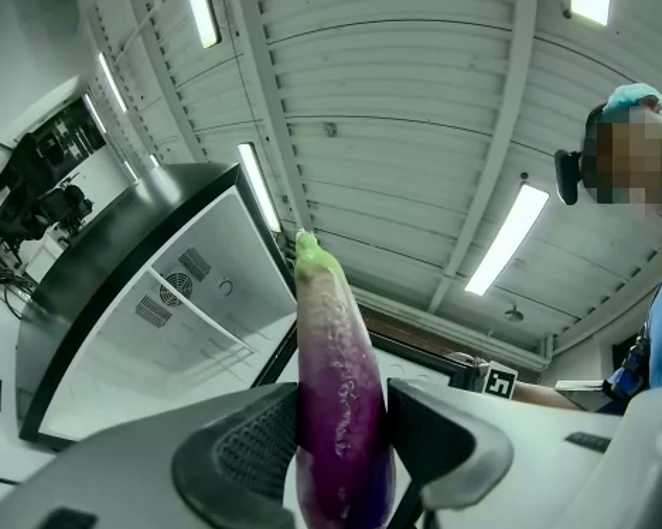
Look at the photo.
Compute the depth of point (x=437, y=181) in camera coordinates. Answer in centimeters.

169.1 centimeters

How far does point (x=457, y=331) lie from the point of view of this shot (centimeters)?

245.1 centimeters

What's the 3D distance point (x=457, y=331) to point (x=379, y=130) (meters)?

2.499 meters

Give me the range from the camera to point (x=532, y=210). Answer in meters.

1.071 meters

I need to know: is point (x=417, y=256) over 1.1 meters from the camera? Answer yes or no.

yes

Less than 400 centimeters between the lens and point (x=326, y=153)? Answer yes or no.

yes

